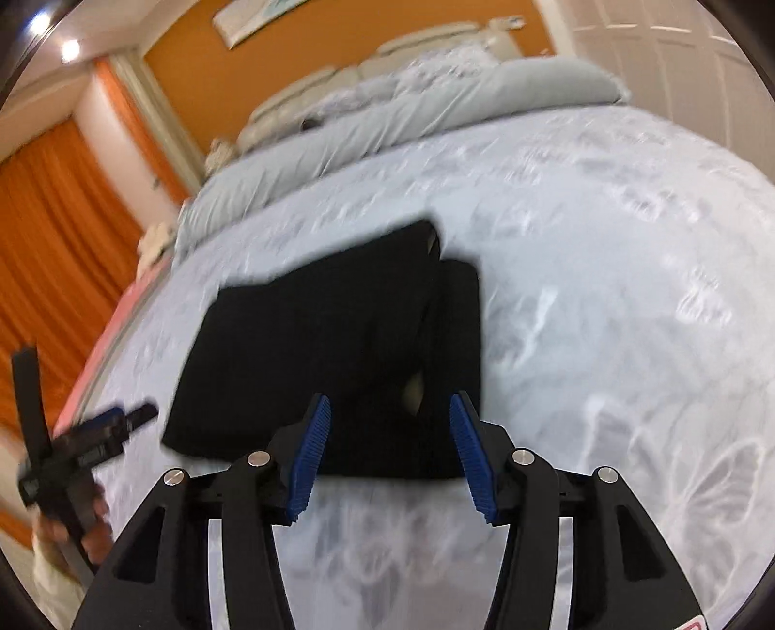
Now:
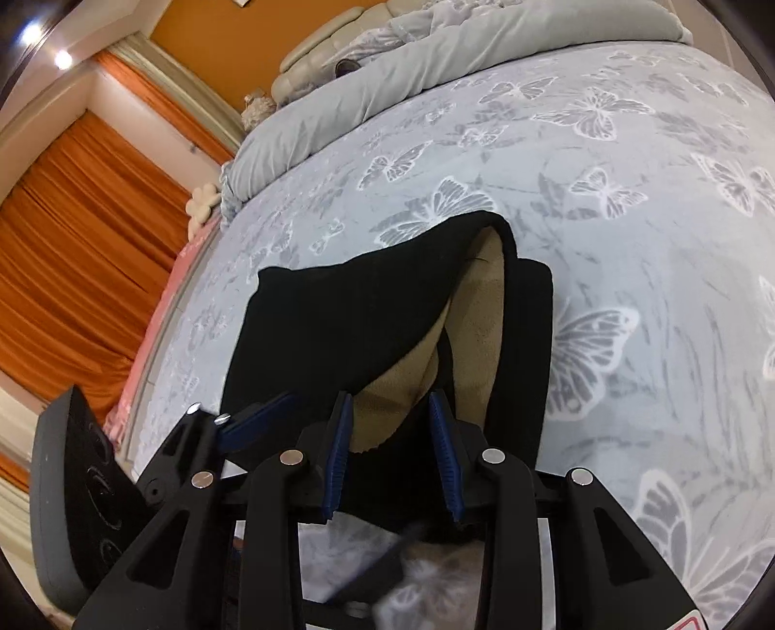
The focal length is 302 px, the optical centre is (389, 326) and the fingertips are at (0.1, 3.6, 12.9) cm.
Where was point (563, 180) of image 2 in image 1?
[492, 214]
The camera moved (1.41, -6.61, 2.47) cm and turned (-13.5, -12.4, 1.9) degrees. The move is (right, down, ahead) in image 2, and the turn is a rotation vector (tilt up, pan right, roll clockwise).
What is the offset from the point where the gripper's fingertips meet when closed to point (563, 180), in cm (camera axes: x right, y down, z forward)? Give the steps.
In image 1: (492, 214)
Lens distortion: too large to triangulate
Depth by eye ≈ 22.0 cm
Right of the camera ≈ 16.1 cm
Down from the camera ≈ -13.5 cm
Offset = (right, down, depth) − fingertips = (16.1, -13.5, 22.0) − (0.1, 3.6, 12.9) = (16.0, -17.1, 9.1) cm
Would the fingertips close on that exact spot? no
